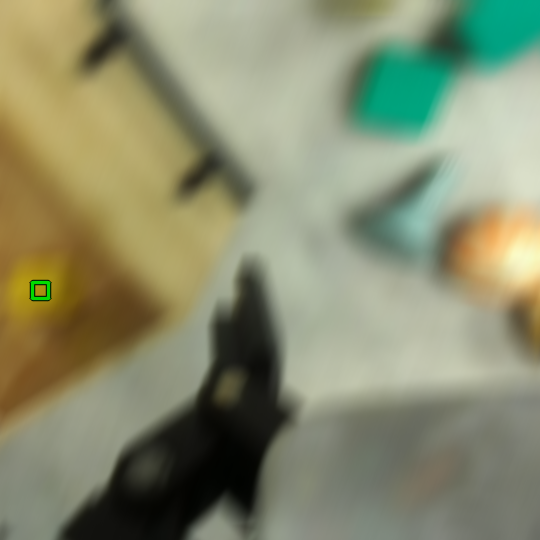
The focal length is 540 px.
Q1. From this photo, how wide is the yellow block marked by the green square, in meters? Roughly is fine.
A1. 0.05 m.

